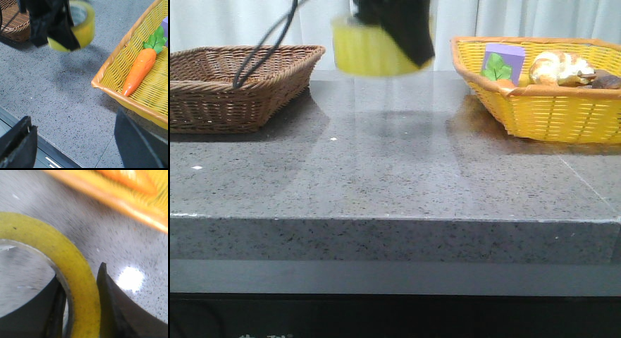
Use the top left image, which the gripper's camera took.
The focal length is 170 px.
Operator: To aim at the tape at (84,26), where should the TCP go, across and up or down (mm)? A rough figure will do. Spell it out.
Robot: nineteen millimetres right, fifty-two millimetres up
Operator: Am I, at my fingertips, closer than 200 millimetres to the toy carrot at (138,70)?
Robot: no
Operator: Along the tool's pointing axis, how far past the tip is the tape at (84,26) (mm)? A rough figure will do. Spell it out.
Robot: two hundred twenty-five millimetres
